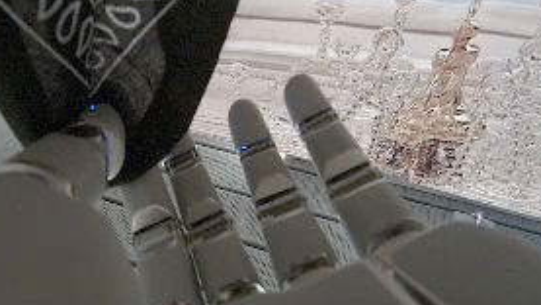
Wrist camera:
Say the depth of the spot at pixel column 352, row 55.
0.411 meters
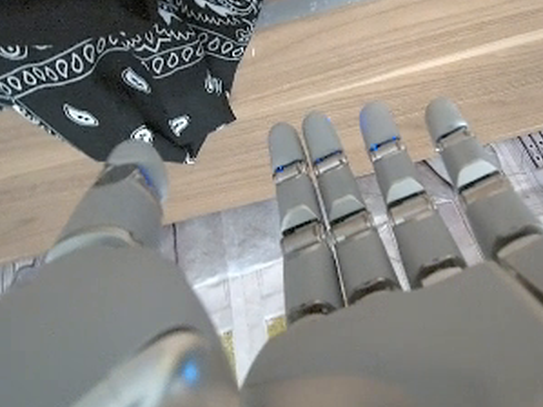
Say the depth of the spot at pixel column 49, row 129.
0.313 meters
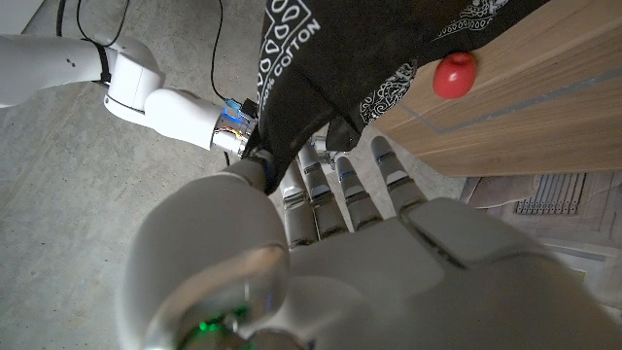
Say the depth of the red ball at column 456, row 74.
0.417 meters
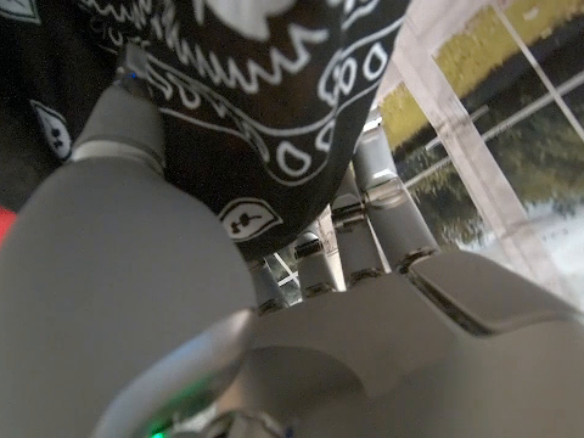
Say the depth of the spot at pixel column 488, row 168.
0.365 meters
